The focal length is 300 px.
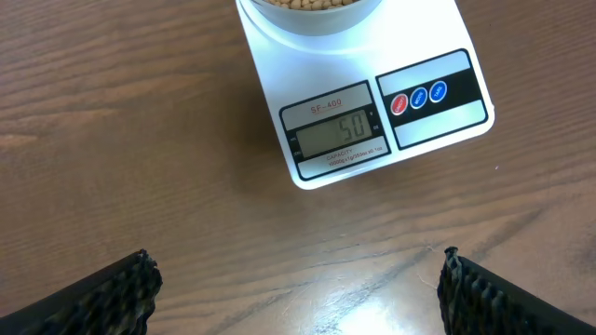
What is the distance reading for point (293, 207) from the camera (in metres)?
0.231

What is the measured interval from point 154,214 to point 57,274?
0.300 ft

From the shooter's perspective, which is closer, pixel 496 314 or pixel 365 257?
pixel 496 314

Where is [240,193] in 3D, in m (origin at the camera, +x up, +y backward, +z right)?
(-0.019, -0.235, -0.046)

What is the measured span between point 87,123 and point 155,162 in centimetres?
7.0

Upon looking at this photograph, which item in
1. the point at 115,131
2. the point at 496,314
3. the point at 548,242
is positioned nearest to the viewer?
the point at 496,314

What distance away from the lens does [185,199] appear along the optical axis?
0.238m

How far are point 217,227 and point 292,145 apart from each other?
3.42 inches

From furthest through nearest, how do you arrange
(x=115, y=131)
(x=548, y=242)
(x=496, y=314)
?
1. (x=115, y=131)
2. (x=548, y=242)
3. (x=496, y=314)

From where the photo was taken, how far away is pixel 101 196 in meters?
0.243

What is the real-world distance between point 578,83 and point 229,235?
0.944ft

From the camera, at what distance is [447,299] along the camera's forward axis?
9.6cm

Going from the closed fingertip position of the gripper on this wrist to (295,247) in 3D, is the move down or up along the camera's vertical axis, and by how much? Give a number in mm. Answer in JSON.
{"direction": "down", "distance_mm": 26}

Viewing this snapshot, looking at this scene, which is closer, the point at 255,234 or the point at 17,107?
the point at 255,234

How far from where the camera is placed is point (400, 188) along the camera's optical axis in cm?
22.7

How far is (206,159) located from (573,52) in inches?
11.55

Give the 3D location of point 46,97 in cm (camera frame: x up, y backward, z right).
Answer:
(6.1, -25.5, -21.7)

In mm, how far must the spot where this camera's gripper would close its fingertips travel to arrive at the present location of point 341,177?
128

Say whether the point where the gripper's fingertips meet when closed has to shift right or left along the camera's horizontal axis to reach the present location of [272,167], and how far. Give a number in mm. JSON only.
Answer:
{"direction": "left", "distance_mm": 21}

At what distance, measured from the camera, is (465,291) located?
0.280 ft

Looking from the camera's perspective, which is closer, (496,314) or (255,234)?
(496,314)

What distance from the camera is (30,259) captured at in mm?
241

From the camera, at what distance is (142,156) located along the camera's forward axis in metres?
0.244

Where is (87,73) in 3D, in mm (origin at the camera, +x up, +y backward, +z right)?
(81, -255, -182)

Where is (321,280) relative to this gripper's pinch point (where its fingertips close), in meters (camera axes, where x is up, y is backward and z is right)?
(-0.050, -0.129, 0.017)

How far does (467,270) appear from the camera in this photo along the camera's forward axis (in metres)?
0.085

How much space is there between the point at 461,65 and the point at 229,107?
0.574 feet
